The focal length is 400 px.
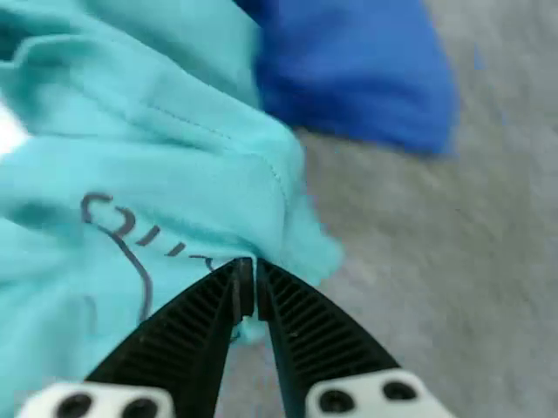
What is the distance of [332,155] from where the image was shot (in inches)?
7.68

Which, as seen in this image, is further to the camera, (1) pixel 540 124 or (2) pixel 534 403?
(2) pixel 534 403

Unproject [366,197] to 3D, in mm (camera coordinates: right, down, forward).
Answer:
(50, -4, 201)

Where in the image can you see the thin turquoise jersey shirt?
[132, 131]

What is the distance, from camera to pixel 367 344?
90mm

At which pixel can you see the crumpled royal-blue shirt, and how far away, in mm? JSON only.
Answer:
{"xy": [350, 70], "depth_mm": 181}

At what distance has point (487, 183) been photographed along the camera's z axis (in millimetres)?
203

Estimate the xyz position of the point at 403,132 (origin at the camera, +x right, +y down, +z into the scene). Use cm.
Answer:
(6.6, -3.5, 19.4)

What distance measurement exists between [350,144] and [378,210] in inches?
1.47

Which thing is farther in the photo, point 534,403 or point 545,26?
point 534,403

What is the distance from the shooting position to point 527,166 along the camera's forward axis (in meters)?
0.20

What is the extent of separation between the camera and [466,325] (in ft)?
0.73

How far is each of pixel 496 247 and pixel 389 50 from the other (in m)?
0.12

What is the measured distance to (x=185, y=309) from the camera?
10.3cm

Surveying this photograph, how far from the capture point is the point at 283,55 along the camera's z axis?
17.5 cm

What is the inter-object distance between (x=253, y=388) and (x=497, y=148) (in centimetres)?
18.4

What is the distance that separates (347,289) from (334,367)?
0.439 ft

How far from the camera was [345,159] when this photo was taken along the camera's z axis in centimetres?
19.6
